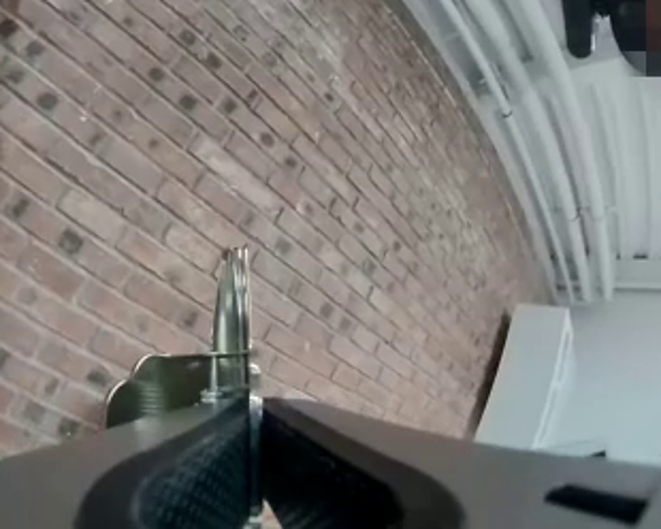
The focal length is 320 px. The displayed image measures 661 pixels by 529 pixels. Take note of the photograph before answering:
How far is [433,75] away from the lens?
1179mm

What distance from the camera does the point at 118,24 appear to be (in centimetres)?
42.6

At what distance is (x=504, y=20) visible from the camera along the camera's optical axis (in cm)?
105.3

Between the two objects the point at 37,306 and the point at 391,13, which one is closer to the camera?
the point at 37,306

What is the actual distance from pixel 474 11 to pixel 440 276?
997mm

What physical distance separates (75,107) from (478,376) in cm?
174.0

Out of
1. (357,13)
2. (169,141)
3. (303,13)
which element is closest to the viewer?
(169,141)

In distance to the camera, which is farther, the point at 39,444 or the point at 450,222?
the point at 450,222

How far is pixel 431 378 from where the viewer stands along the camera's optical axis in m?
1.18

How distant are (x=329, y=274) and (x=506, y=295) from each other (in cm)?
126.0

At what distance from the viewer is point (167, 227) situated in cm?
53.2

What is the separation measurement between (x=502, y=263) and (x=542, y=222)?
0.63 meters

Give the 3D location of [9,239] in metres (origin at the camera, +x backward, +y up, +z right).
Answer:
(-0.345, 0.028, -0.497)

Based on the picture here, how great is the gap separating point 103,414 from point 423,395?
1.02 meters

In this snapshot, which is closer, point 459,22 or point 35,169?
point 35,169

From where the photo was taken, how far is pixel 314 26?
2.492ft

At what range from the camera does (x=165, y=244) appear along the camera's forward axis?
0.53 m

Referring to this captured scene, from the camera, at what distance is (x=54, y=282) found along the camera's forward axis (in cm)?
40.0

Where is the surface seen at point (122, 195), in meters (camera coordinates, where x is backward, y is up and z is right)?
(-0.471, 0.119, -0.358)

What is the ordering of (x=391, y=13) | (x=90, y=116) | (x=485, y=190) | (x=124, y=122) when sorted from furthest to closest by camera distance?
1. (x=485, y=190)
2. (x=391, y=13)
3. (x=124, y=122)
4. (x=90, y=116)

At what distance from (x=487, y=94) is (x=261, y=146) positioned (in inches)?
50.43

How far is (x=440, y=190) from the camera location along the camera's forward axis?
3.833ft

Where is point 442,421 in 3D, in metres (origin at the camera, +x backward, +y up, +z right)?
(-1.268, -0.629, 0.467)
